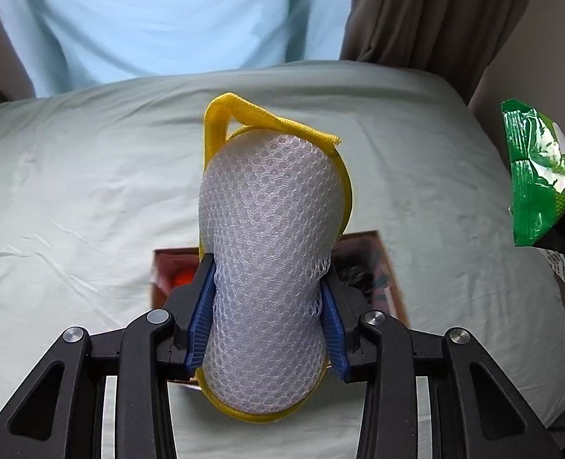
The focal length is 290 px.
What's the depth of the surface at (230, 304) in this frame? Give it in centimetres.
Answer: 9.8
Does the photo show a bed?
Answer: yes
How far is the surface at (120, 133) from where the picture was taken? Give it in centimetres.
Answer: 54.5
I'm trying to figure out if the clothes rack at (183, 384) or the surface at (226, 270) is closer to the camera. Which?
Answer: no clothes rack in view
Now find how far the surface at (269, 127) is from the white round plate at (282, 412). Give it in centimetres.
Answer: no white round plate in this image
